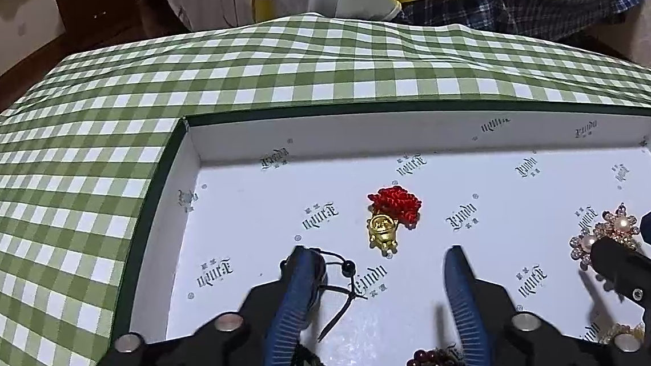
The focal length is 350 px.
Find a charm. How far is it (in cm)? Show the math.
Position in the image: (383, 228)
Endpoints: (381, 251), (382, 214)
Size in pixels = sqrt((382 - 381)^2 + (251 - 214)^2) = 37 px
True size ≈ 1.8 cm
Depth = focal length * true size / size in pixels = 350 * 1.8 / 37 = 17.0 cm
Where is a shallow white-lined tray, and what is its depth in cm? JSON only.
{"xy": [507, 184], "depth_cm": 19.0}
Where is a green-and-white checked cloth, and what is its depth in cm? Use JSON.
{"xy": [81, 125], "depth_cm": 21.3}
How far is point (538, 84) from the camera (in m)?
0.246
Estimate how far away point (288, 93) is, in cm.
23.7
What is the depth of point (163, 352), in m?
0.067
